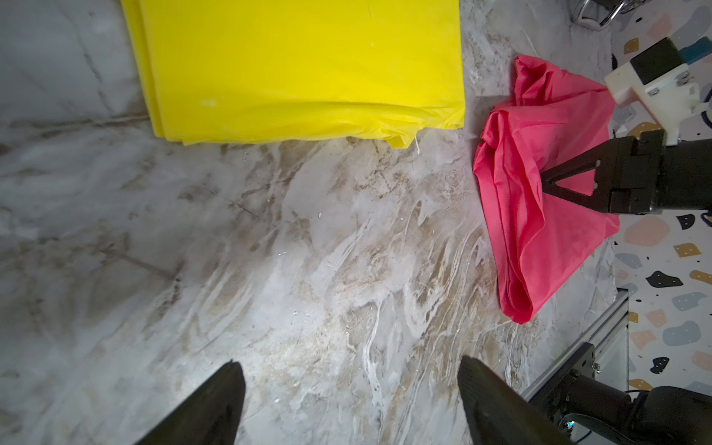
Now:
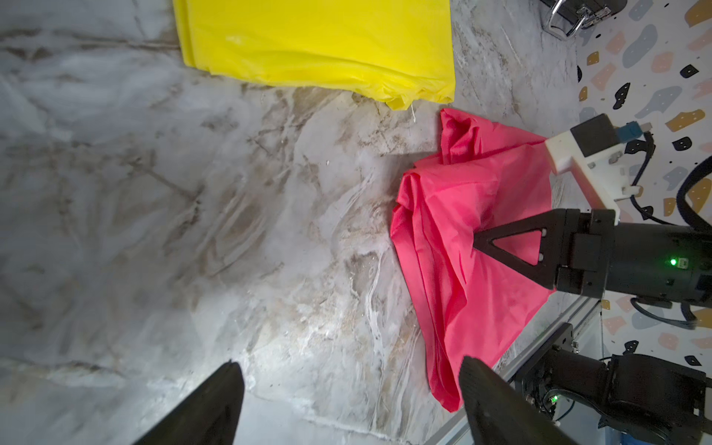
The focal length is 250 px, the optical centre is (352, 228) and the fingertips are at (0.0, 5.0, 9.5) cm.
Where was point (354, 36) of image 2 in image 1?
[347, 75]
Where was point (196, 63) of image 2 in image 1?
[166, 137]
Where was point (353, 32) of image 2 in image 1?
[345, 71]
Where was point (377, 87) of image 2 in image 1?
[373, 130]
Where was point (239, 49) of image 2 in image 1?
[215, 112]
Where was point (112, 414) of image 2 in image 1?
out of view
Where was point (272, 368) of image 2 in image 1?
[262, 435]
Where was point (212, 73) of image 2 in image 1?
[185, 144]
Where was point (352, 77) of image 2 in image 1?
[345, 122]
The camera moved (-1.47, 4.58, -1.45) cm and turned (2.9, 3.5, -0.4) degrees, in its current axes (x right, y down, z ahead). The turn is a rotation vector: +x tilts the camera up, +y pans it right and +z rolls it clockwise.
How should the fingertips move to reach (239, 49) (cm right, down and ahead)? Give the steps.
Match in image 1: (215, 112)
Lens distortion: small
Corrected for the turn = (215, 112) rotated by (-2.9, -3.5, 0.4) degrees = (199, 122)
Disparity in y = 122 − 49 = 73 px
Pixels from centre = 122 − 228 = -106 px
Depth = (focal length × move down − pixels from centre × move ahead) / disparity = (250 × 4.58 − (-106) × (-1.45)) / 73 = (1145 − 153.7) / 73 = 991.3 / 73 = 13.6 cm
Right of the camera ≈ -6.1 cm
Down from the camera ≈ -9.2 cm
From the fingertips = (right, down, depth) − fingertips = (-6.1, -9.2, 13.6) − (0.0, 5.0, 9.5) = (-6.1, -14.2, 4.1) cm
Between the fingers? no
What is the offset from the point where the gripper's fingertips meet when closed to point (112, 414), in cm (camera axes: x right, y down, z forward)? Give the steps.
Match in image 1: out of view, so can't triangulate
Estimated depth ≈ 12.2 cm
Right of the camera ≈ -11.8 cm
Down from the camera ≈ 8.5 cm
From the fingertips = (right, down, depth) − fingertips = (-11.8, 8.5, 12.2) − (0.0, 5.0, 9.5) = (-11.8, 3.5, 2.7) cm
Between the fingers? no
